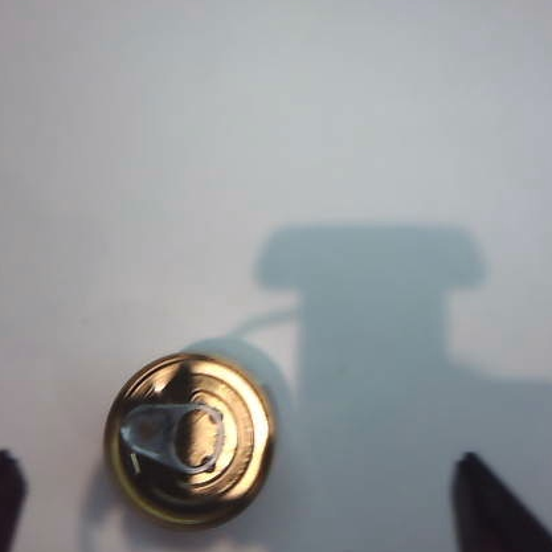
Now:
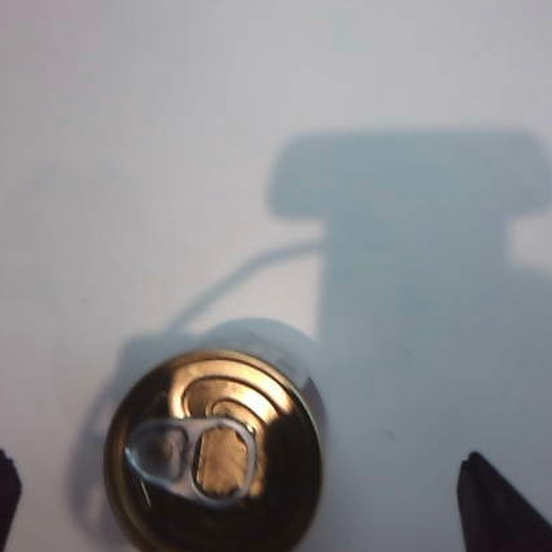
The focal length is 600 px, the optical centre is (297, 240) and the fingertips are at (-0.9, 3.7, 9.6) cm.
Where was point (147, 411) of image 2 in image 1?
[140, 398]
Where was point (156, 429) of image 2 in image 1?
[147, 411]
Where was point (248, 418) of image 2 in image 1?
[219, 406]
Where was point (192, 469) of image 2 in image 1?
[173, 442]
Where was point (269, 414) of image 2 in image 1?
[235, 404]
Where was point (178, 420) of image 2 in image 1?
[164, 405]
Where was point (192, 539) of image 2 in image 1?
[169, 498]
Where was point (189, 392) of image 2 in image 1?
[174, 384]
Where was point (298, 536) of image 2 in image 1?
[250, 499]
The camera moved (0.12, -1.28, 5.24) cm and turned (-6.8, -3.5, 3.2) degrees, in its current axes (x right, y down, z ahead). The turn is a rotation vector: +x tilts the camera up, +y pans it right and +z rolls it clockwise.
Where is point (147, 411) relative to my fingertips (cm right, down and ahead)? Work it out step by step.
Same point in image 1: (140, 398)
Lens distortion: small
Corrected for the turn = (140, 398) rotated by (6.8, 3.5, -3.2) degrees = (189, 329)
Shift in y = 329 - 411 = -82 px
Pixels from centre = 329 - 240 = 89 px
Depth = (focal length * move down - pixels from centre * move ahead) / shift = (600 * (-1.28) - 89 * 5.24) / (-82) = (-768 - 466.36) / (-82) = -1234.36 / (-82) = 15.1 cm
Right of the camera = (x - centre x) * depth / focal length = (147 - 297) * 15.1 / 600 = -3.8 cm
Down from the camera = (y - centre y) * depth / focal length = (411 - 240) * 15.1 / 600 = 4.3 cm
Offset = (right, down, depth) - fingertips = (-3.8, 4.3, 15.1) - (-0.9, 3.7, 9.6) = (-2.9, 0.6, 5.5) cm
Would the fingertips close on that exact spot? no
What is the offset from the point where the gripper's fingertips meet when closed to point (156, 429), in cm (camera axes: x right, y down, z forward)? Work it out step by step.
Same point in image 1: (147, 411)
Lens distortion: small
Corrected for the turn = (147, 411) rotated by (6.8, 3.5, -3.2) degrees = (196, 341)
Shift in y = 341 - 429 = -88 px
Pixels from centre = 341 - 240 = 101 px
Depth = (focal length * move down - pixels from centre * move ahead) / shift = (600 * (-1.28) - 101 * 5.24) / (-88) = (-768 - 529.24) / (-88) = -1297.24 / (-88) = 14.7 cm
Right of the camera = (x - centre x) * depth / focal length = (156 - 297) * 14.7 / 600 = -3.5 cm
Down from the camera = (y - centre y) * depth / focal length = (429 - 240) * 14.7 / 600 = 4.6 cm
Offset = (right, down, depth) - fingertips = (-3.5, 4.6, 14.7) - (-0.9, 3.7, 9.6) = (-2.6, 0.9, 5.1) cm
Would the fingertips close on that exact spot? no
